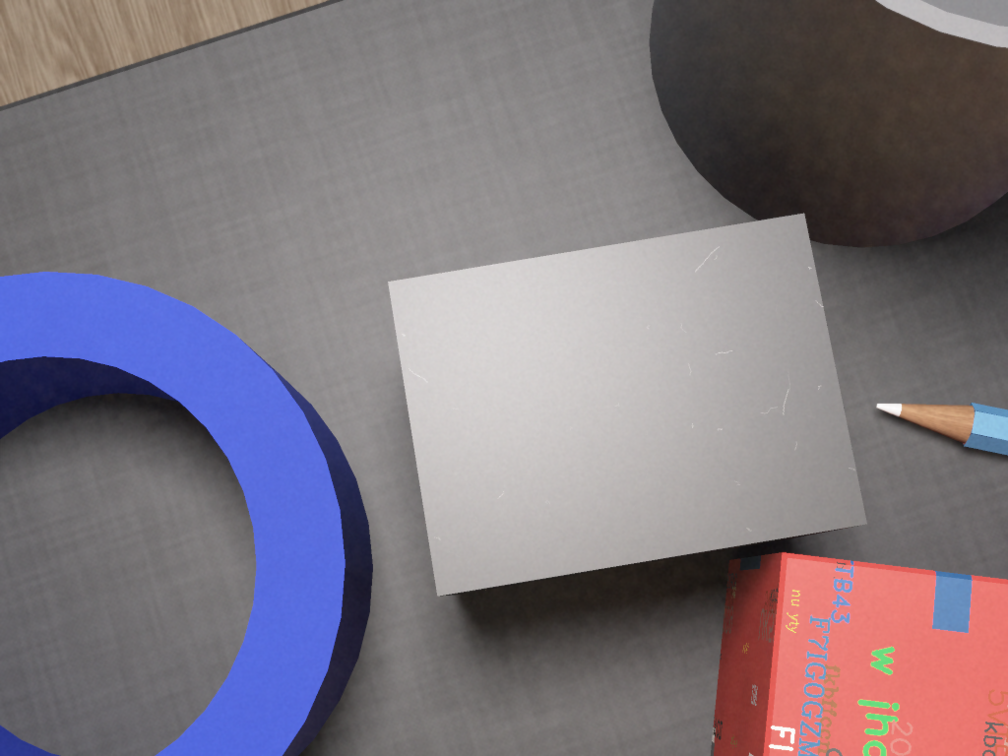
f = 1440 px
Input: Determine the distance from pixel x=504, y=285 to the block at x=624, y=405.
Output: 2.8 cm
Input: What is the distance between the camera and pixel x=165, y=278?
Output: 30.7 cm
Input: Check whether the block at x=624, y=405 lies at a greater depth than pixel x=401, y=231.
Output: No
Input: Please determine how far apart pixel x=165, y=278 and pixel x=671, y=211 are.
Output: 10.9 cm
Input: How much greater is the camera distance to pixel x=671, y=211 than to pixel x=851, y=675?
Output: 7.5 cm
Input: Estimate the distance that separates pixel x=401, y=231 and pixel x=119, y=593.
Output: 9.6 cm
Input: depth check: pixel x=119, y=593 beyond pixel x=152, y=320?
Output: Yes
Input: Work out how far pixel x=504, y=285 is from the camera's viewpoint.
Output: 24.0 cm
